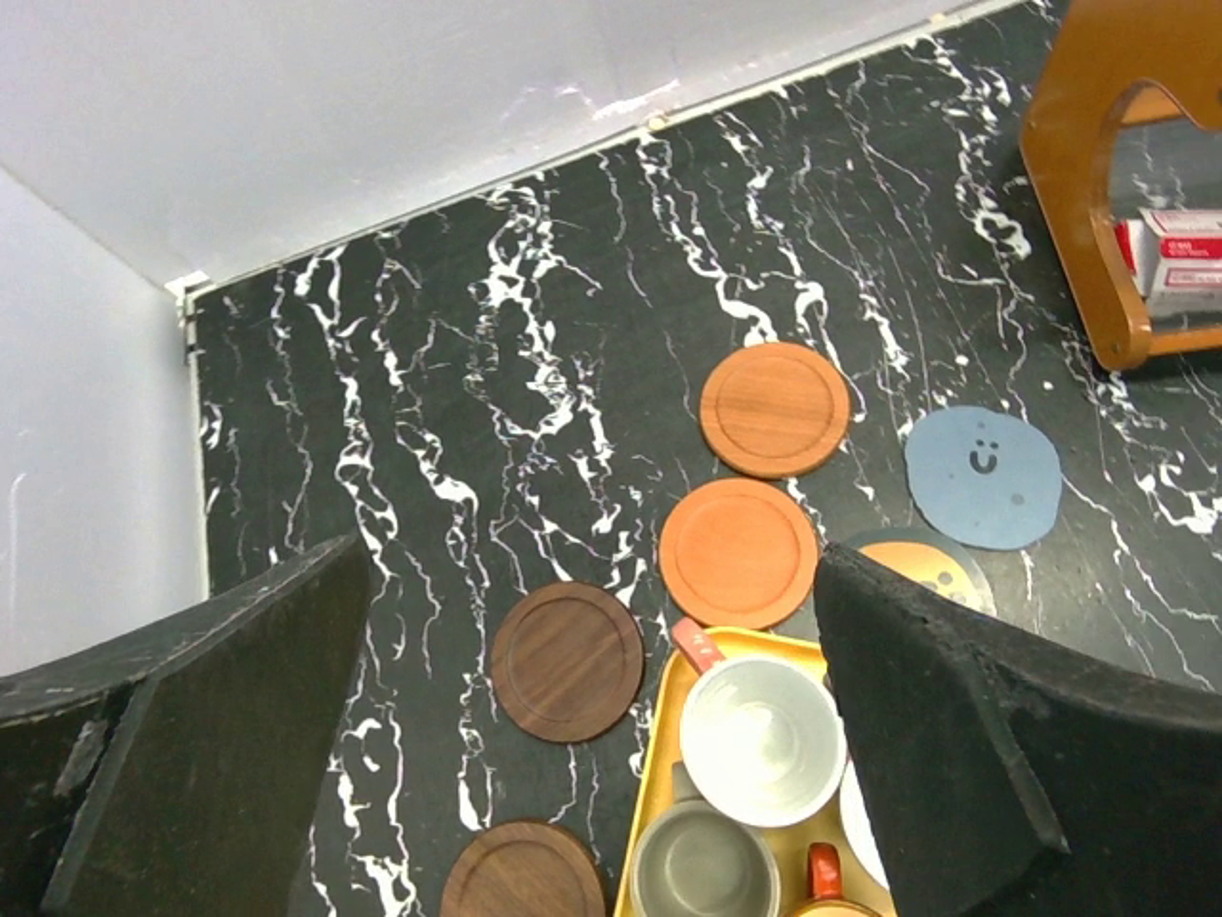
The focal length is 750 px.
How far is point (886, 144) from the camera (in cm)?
51.6
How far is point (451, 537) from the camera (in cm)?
47.1
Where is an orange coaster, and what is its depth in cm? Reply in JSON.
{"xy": [739, 549], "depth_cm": 42.7}
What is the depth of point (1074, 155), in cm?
42.0
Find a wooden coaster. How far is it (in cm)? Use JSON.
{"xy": [774, 400], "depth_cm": 45.6}
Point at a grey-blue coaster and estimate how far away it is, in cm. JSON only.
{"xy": [982, 467], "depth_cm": 42.2}
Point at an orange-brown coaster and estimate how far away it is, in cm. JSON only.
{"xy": [524, 868], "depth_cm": 38.8}
